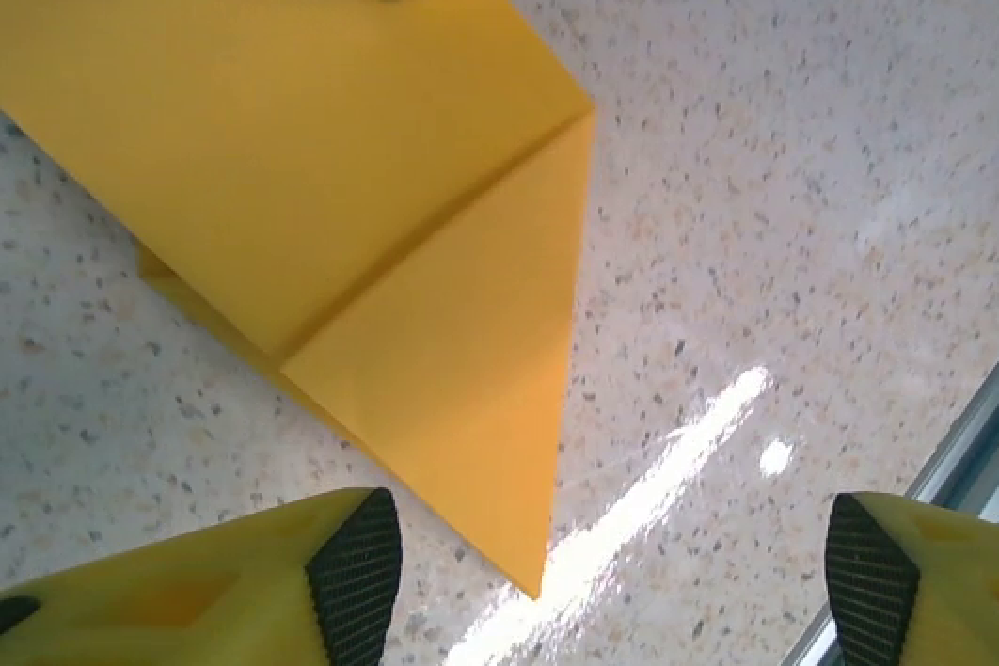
- Find: distance between gripper tips and the orange paper at <345, 174>. Answer in centimeters.
- approximately 10.5 centimetres
